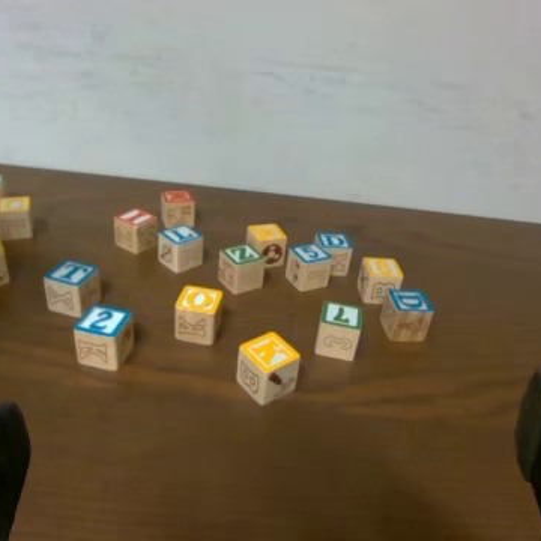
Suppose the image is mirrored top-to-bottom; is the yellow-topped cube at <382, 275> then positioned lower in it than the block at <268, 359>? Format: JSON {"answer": "yes"}
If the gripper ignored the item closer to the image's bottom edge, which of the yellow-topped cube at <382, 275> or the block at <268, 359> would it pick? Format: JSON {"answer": "the yellow-topped cube"}
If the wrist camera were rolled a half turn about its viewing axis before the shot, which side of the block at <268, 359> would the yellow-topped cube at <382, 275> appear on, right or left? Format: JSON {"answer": "left"}
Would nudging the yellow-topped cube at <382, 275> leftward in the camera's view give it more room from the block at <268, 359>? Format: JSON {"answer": "no"}
